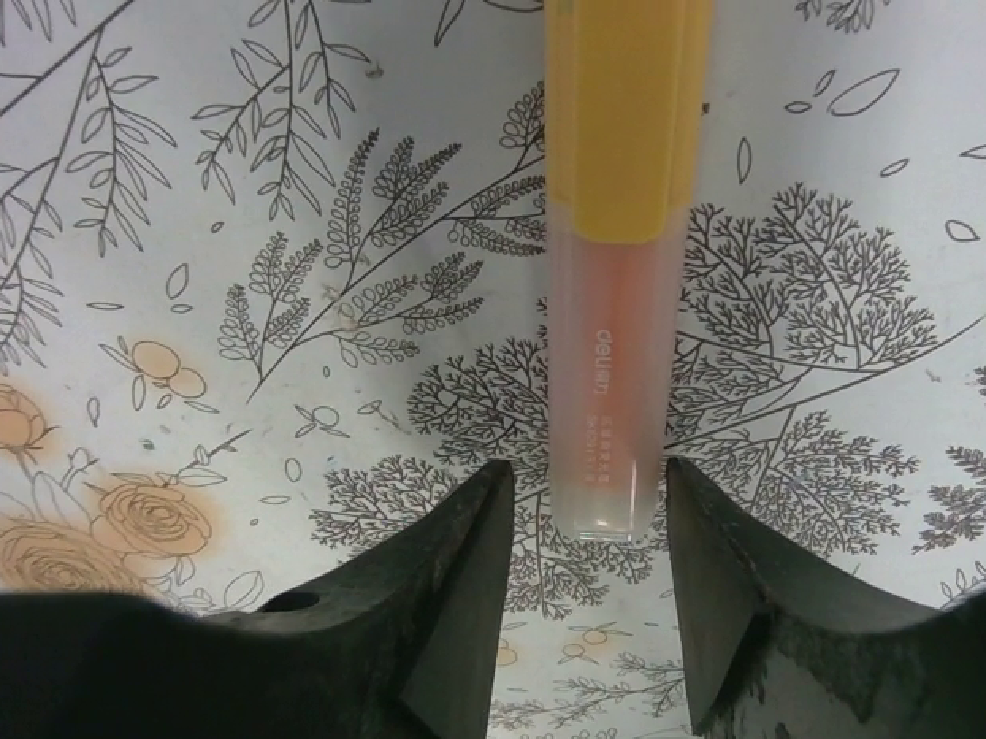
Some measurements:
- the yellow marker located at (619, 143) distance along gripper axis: 0.8 centimetres
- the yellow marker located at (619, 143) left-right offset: right 0.5 centimetres
